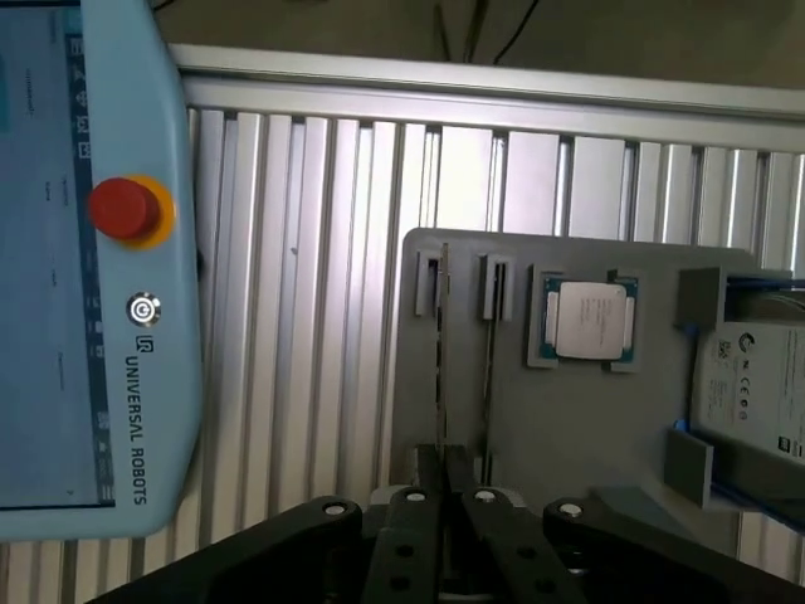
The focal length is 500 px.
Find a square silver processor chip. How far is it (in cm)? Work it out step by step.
Location: (591, 321)
Edges: (589, 359), (593, 282)
Apparent size = sqrt((593 - 589)^2 + (359 - 282)^2) = 77 px
Physical size ≈ 4.2 cm
Distance from the camera = focal length * physical size / apparent size = 500 * 4.2 / 77 = 27.3 cm
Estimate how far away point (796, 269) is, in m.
0.297
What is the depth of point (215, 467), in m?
0.294
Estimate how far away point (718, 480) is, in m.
0.254
